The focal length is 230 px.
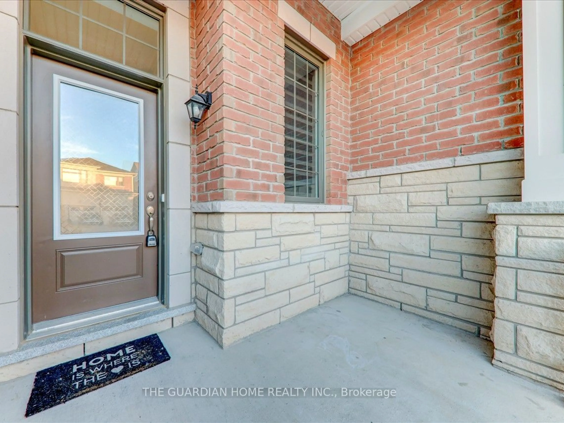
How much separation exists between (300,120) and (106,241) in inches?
90.8

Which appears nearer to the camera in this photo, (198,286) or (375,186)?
(198,286)

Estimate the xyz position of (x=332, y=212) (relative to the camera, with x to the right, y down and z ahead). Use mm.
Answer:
(575, 16, 2708)

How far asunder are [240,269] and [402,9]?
3.14 meters

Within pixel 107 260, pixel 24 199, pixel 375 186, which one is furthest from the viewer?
pixel 375 186

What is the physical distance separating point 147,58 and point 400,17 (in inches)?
105

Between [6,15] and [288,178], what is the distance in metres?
2.36

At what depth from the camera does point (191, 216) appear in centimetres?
218

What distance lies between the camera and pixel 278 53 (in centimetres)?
219

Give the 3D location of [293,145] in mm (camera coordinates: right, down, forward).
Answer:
(117, -742, 2585)

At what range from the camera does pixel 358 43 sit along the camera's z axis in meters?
2.97

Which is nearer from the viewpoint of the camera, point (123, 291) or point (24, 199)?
point (24, 199)

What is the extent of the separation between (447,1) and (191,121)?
2.70 m

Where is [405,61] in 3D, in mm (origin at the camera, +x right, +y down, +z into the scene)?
(1310, -1601, 2549)

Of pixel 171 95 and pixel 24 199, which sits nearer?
pixel 24 199

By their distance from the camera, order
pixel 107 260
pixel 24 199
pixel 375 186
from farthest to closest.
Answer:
pixel 375 186, pixel 107 260, pixel 24 199

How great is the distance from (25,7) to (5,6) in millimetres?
178

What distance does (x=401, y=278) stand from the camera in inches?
99.2

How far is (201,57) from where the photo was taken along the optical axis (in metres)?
2.09

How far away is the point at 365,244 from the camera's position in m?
2.81

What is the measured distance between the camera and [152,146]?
209 cm

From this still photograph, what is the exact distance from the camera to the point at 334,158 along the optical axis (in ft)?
9.30

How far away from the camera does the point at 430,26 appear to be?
2390mm
